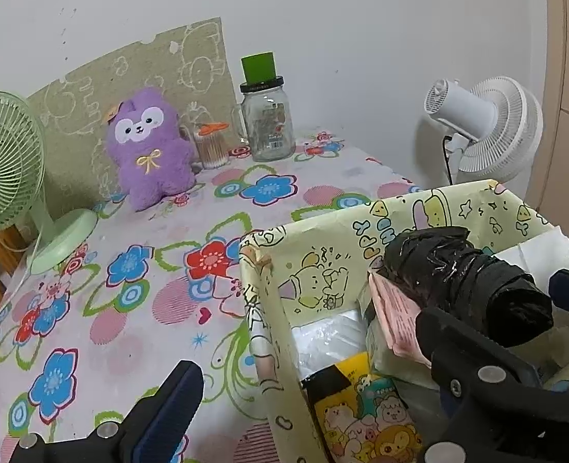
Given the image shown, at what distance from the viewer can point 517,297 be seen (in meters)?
0.101

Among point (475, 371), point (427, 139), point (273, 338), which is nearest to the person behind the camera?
point (475, 371)

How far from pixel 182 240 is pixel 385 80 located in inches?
23.15

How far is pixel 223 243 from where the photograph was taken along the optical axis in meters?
0.366

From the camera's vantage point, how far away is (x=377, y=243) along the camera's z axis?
0.202 m

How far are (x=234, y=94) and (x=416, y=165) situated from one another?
0.530 meters

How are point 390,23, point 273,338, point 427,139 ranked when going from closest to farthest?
point 273,338 < point 390,23 < point 427,139

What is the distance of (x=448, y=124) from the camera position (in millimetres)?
613

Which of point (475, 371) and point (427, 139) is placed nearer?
point (475, 371)

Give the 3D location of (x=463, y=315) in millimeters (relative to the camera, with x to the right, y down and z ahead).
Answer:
(81, 37, 125)

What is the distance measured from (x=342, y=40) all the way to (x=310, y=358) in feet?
2.116

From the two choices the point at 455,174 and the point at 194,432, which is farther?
the point at 455,174

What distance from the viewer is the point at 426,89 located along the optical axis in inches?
27.94

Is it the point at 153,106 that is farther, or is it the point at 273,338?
the point at 153,106

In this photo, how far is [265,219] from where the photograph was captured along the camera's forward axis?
0.389m

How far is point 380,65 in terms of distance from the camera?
647mm

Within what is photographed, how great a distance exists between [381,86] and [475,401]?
75.4cm

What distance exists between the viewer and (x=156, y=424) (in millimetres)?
73

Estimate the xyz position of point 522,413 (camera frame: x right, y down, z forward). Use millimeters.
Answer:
(49, 36, 43)

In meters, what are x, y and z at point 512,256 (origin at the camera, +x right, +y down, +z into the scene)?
(0.134, 0.010, 0.152)

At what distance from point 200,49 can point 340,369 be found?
1.956ft

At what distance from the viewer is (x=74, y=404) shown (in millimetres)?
217

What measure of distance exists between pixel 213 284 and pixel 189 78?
44.0 centimetres
